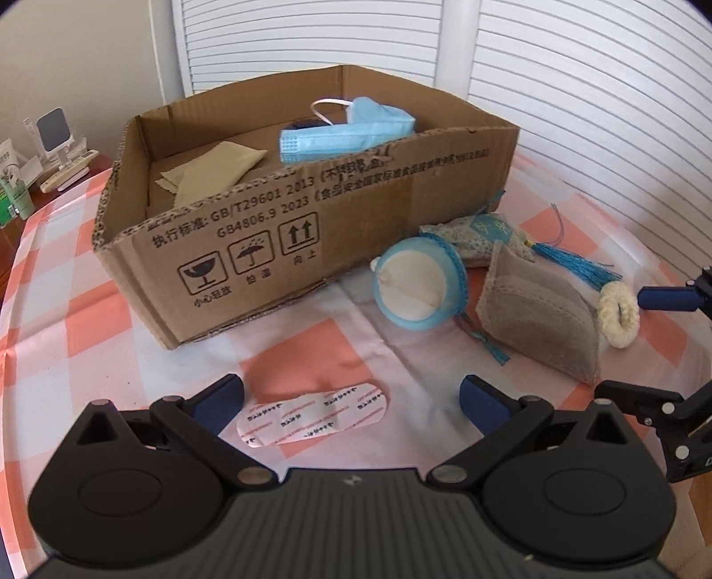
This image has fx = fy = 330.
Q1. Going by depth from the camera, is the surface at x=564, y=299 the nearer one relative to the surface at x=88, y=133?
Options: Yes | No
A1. Yes

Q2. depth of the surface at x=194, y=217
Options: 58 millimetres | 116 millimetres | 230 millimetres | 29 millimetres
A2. 116 millimetres

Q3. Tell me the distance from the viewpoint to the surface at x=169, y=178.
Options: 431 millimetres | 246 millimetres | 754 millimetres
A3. 246 millimetres

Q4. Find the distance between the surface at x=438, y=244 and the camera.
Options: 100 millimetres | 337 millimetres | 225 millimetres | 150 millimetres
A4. 150 millimetres

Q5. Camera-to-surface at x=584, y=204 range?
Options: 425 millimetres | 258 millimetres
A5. 258 millimetres

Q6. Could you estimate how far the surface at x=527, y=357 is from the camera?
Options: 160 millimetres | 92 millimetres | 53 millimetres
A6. 160 millimetres

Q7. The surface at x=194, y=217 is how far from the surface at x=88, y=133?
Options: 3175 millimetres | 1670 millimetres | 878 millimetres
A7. 878 millimetres

